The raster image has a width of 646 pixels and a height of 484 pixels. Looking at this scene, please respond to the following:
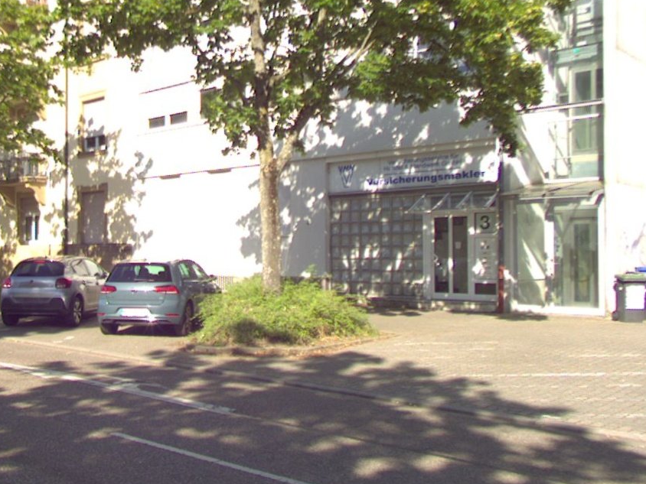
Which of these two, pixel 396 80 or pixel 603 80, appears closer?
pixel 396 80

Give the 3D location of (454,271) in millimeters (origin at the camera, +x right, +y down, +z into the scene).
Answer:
(3283, 726, 21095)

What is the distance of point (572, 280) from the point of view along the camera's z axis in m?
19.8

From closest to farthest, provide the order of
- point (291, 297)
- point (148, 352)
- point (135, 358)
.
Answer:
point (135, 358)
point (148, 352)
point (291, 297)

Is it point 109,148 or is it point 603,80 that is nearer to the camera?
point 603,80

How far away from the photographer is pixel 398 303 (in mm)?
19782

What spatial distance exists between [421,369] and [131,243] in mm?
16845

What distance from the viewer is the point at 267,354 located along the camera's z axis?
12.0 m

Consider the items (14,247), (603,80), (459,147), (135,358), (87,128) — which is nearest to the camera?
(135,358)

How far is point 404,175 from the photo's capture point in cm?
2021

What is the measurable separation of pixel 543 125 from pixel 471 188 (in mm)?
2411

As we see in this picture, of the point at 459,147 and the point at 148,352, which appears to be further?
the point at 459,147

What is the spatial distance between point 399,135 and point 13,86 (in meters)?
10.6

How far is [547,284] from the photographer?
18.0 metres

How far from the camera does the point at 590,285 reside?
21267 millimetres

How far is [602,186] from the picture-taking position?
57.6ft

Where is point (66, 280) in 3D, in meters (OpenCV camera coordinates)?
(-5.29, 0.81, 15.25)

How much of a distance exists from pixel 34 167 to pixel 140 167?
17.8 feet

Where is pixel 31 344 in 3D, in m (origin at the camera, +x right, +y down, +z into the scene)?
(-5.23, 1.83, 13.13)

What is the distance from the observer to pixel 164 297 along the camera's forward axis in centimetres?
1361

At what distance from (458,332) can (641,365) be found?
3817 mm

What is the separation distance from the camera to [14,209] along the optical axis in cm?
3000

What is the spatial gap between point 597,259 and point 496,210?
2866 millimetres
